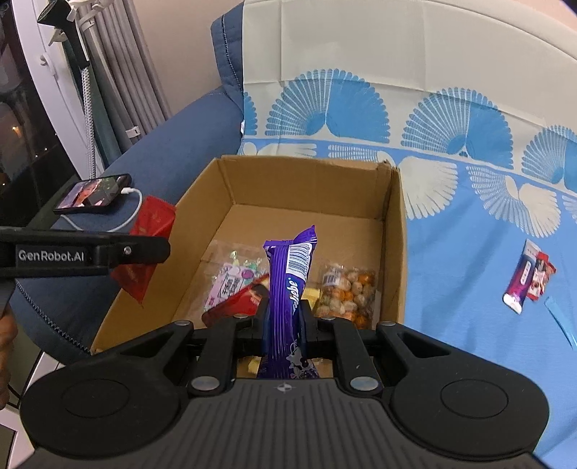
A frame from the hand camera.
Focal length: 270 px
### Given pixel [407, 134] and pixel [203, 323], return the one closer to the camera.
Pixel [203, 323]

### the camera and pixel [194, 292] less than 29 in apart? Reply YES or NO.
YES

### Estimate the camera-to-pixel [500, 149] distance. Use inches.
Approx. 17 in

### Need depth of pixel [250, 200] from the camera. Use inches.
Approx. 18 in

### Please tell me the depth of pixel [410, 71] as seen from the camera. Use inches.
Approx. 17 in

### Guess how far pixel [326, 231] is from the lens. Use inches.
Approx. 16 in

